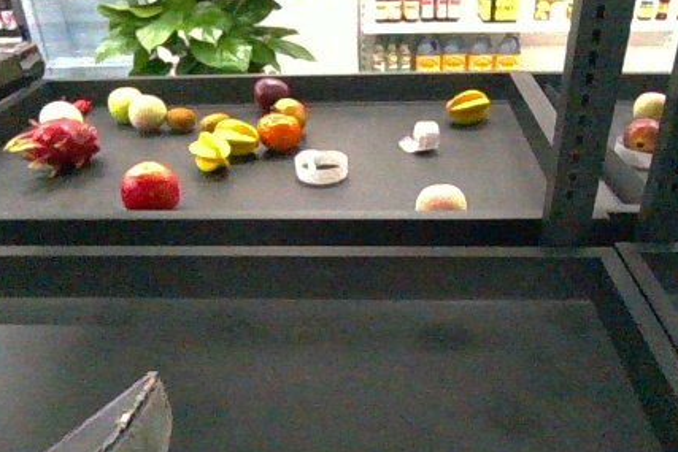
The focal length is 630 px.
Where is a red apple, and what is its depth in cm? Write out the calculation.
Position in the image: (150, 187)
Endpoints: (121, 186), (178, 186)
Size in pixels = 178 - 121 = 57 px
Actual size: about 9.8 cm
Distance = focal length * actual size / size in pixels = 630 * 9.8 / 57 = 108.3 cm
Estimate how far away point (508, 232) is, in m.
0.943
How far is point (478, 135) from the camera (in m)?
1.472
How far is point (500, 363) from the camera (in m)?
0.773
